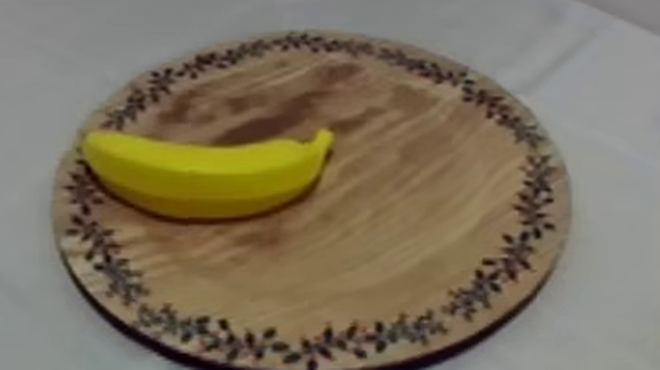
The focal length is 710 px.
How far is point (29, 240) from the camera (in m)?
0.360
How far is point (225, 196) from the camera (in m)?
0.363
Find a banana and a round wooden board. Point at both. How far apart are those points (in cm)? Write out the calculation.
Banana: at (184, 180), depth ≈ 35.8 cm
Round wooden board: at (327, 291), depth ≈ 34.2 cm
Difference in the image plane ≈ 9.4 cm
Depth difference = 35.8 - 34.2 = 1.6 cm
Total distance = sqrt(difference in the image plane^2 + depth difference^2) = sqrt(9.4^2 + 1.6^2) = 9.5 cm
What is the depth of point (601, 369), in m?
0.323
